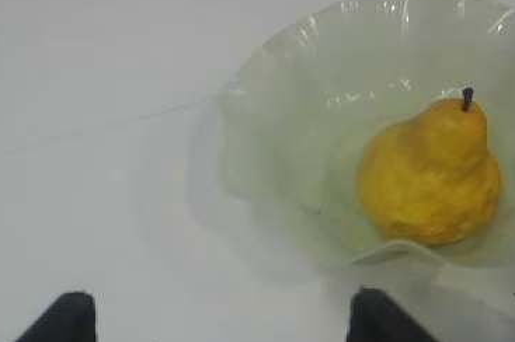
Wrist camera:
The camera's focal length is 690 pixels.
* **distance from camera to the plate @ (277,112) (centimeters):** 44.8
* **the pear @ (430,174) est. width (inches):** 2.8
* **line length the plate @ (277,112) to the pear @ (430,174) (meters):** 0.127
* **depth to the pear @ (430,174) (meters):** 0.346
